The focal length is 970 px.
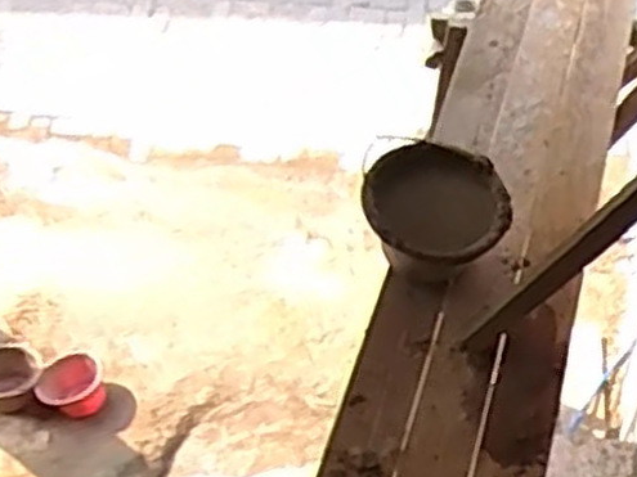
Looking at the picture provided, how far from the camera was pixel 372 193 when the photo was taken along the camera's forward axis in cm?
168.4

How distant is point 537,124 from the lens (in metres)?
1.965

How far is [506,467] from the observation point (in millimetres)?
1495

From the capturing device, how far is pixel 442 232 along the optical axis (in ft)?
5.326

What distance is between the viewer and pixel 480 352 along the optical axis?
1.625m

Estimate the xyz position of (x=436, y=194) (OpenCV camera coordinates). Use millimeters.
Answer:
(212, -75, 1676)

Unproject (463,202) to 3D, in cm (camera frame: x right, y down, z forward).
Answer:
(25.8, -6.2, 166.6)

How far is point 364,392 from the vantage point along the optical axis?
1.627m

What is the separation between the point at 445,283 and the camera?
5.629 ft

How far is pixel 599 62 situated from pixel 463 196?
2.105 feet

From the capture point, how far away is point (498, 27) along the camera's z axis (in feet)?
7.054

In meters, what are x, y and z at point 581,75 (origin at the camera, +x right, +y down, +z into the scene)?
(0.580, -0.358, 2.080)

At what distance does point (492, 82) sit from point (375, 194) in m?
0.531

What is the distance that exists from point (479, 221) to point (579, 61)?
2.258ft

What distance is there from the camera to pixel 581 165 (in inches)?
72.75
